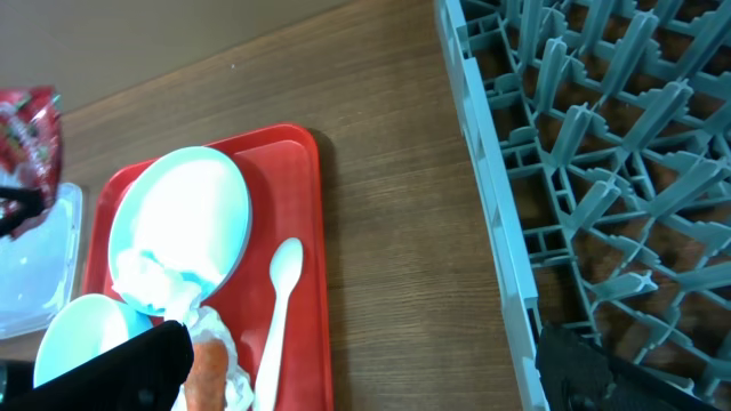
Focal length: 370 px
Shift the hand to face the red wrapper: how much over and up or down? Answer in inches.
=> left: 10.4, then up: 0.7
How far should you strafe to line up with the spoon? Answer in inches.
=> left: 2.8
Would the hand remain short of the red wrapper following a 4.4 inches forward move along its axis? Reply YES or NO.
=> YES.
